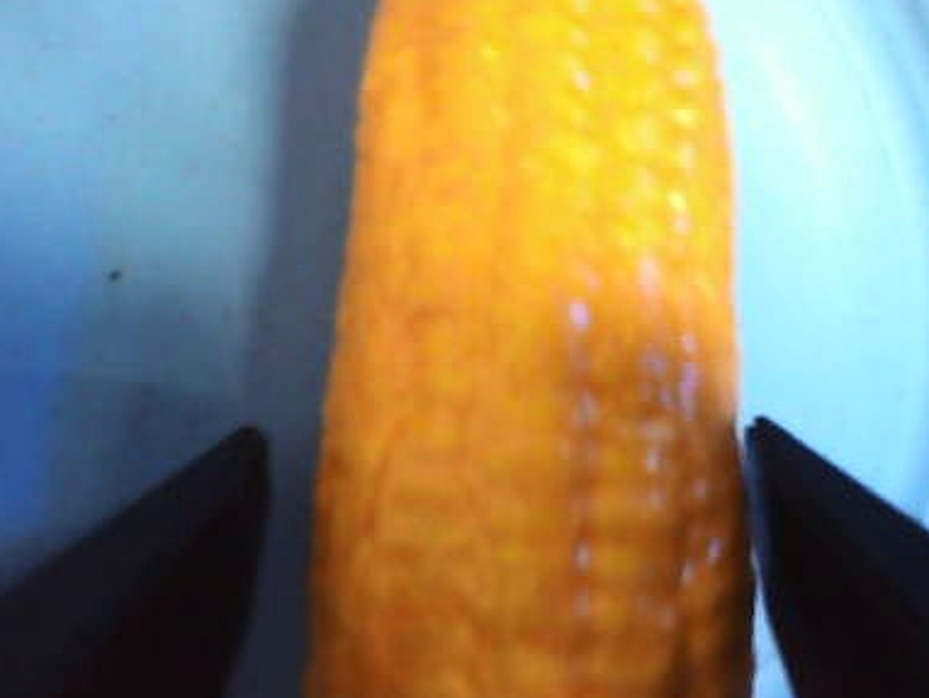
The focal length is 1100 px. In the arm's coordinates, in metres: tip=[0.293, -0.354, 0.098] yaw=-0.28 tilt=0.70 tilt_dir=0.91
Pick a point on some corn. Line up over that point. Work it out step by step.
Corn: pixel (526, 288)
Spot straight below the gripper: (518, 454)
Offset right in the picture ≈ -0.004 m
Offset up in the picture ≈ 0.015 m
Picture right, in the arm's axes = (cos(yaw), sin(yaw)) = (cos(-0.28), sin(-0.28)) = (0.961, -0.276)
Picture up, in the arm's axes = (-sin(yaw), cos(yaw)) = (0.276, 0.961)
Move = offset right × picture right + offset up × picture up = -0.004 × (0.961, -0.276) + 0.015 × (0.276, 0.961) = (0.000, 0.016) m
New position = tip + move = (0.293, -0.354) + (0.000, 0.016) = (0.293, -0.338) m
Length of the move = √(0.000² + 0.016²) = 0.016 m
Lined up before moving (within 0.02 m)? 0.016 < 0.02, so yes
